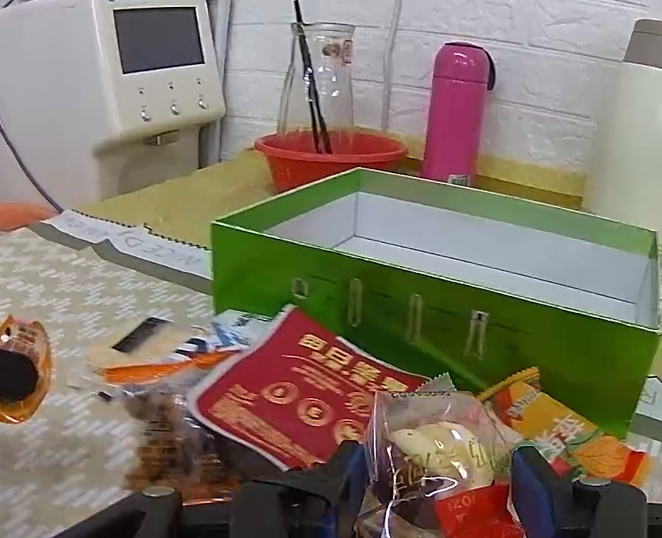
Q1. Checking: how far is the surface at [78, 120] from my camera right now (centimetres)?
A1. Approx. 75.8 centimetres.

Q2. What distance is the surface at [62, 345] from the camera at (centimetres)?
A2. Approx. 36.1 centimetres.

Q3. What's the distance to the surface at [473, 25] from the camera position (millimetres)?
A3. Approx. 665 millimetres.

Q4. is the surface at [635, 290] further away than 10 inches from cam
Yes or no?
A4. Yes.

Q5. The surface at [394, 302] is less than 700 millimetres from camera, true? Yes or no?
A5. Yes.

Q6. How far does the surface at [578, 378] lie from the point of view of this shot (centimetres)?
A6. Approx. 27.6 centimetres.

